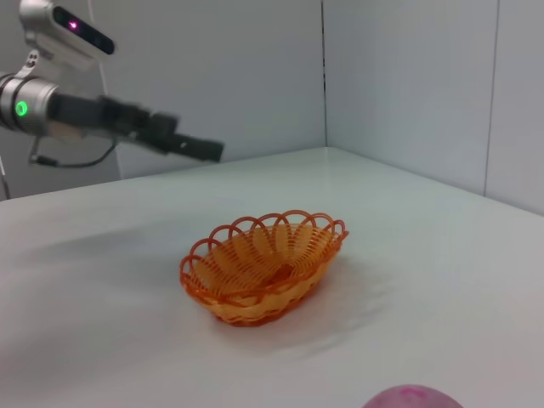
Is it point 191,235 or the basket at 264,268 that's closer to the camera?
The basket at 264,268 is nearer.
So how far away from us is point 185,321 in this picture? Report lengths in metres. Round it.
Roughly 0.42 m from the viewpoint.
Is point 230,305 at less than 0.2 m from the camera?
No
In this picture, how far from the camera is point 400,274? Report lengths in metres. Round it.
Point 400,274 sits about 0.48 m away.
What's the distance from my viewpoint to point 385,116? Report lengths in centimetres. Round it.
It's about 84 cm away.
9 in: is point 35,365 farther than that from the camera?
Yes
